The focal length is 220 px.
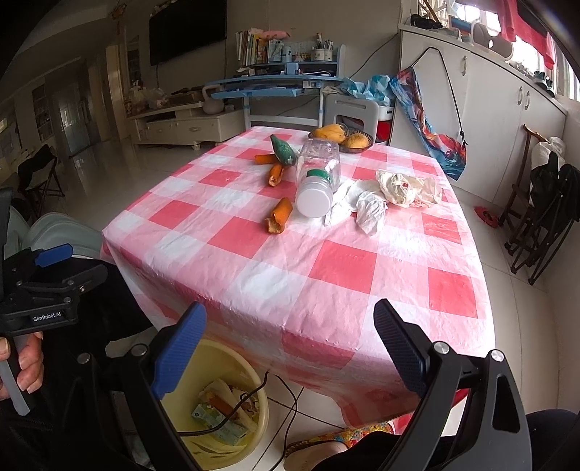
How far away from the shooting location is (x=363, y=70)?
107.8 centimetres

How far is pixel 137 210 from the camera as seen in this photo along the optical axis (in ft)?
0.900

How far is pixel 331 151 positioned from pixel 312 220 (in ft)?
0.336

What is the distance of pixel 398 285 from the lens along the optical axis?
184 millimetres

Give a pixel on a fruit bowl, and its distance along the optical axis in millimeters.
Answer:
(345, 136), 446 millimeters

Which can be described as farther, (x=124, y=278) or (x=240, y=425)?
(x=240, y=425)

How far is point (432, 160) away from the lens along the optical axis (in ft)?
1.399

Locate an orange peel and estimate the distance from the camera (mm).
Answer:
[278,217], 232 mm

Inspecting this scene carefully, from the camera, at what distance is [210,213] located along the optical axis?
26.6cm

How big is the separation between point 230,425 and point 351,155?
62.6 centimetres

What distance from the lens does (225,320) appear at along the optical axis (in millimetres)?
187

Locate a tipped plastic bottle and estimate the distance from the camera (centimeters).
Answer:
(318, 174), 24.2 centimeters

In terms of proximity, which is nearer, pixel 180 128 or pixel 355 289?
pixel 355 289

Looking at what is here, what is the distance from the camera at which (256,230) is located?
0.798ft

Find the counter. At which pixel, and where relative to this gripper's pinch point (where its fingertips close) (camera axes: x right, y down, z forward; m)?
[326,276], offset (0.031, -0.007, 0.065)

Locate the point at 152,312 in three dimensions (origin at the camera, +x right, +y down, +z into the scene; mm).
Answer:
(-241, 121, 323)

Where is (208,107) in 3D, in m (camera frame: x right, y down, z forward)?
(-0.612, -1.022, 1.371)

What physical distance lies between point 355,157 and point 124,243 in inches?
16.63

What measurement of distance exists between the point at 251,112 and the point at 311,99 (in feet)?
1.656

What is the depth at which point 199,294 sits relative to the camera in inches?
7.20

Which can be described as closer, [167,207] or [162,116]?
[167,207]
